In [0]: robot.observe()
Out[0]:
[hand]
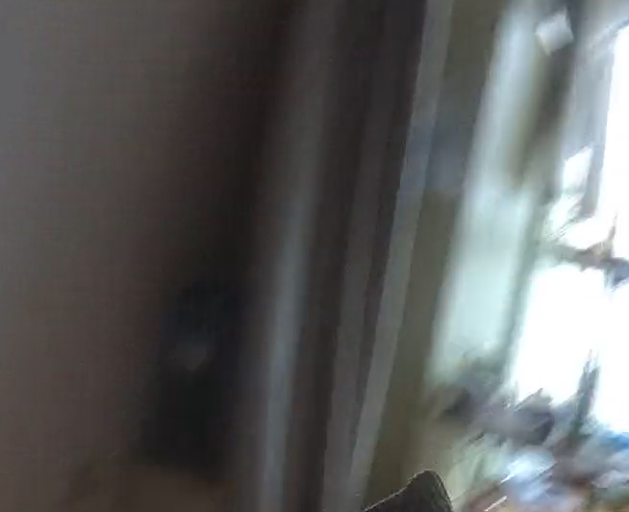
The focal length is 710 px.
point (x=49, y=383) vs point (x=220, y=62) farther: Point (x=220, y=62)
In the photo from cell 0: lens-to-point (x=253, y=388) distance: 4.5 ft
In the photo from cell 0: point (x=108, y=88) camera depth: 4.3 ft
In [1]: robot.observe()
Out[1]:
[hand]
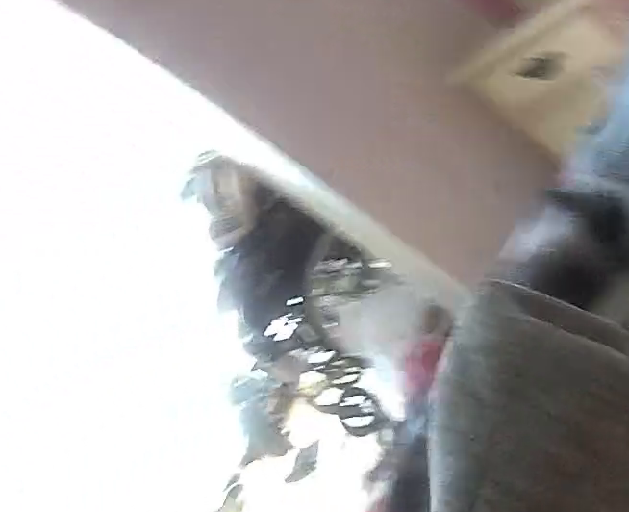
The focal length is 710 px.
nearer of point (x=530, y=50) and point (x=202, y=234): Point (x=530, y=50)
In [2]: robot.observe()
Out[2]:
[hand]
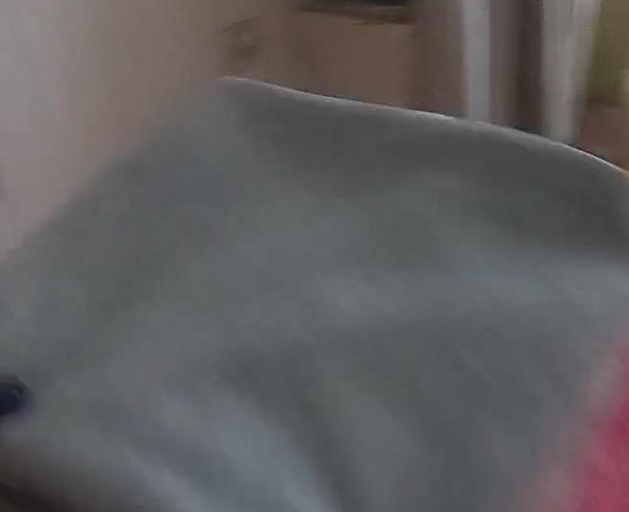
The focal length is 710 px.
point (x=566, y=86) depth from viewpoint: 4.0 ft
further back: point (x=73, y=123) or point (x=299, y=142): Point (x=73, y=123)
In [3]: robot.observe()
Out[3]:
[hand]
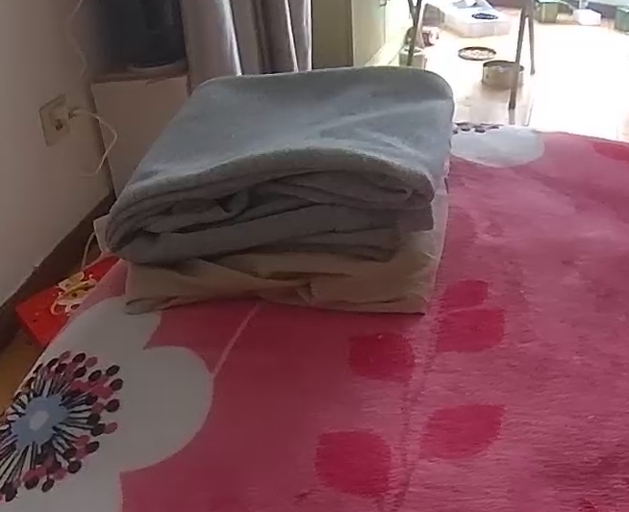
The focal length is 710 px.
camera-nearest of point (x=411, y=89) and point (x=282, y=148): Point (x=282, y=148)
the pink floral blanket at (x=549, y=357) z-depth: 1.4 ft
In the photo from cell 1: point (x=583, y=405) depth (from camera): 0.4 ft
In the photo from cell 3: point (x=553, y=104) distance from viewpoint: 6.8 ft
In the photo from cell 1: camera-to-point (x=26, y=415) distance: 8.4 ft
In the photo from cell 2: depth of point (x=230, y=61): 3.9 ft
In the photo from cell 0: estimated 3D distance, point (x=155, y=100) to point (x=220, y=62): 0.7 ft
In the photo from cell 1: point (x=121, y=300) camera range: 8.5 ft
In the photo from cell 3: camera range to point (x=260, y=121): 1.9 ft
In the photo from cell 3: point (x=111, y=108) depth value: 5.0 ft
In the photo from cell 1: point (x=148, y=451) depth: 8.6 ft
